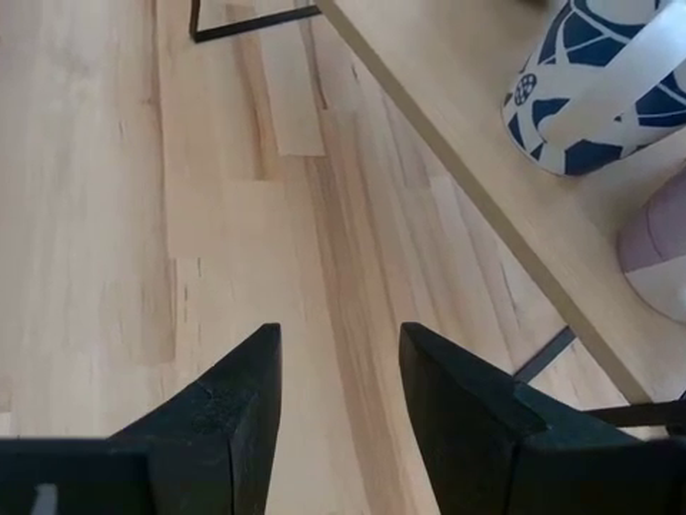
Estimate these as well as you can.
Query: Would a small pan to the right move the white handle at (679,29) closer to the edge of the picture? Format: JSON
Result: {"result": "no"}
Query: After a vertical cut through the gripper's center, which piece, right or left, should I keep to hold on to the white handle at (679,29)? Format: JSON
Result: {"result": "right"}
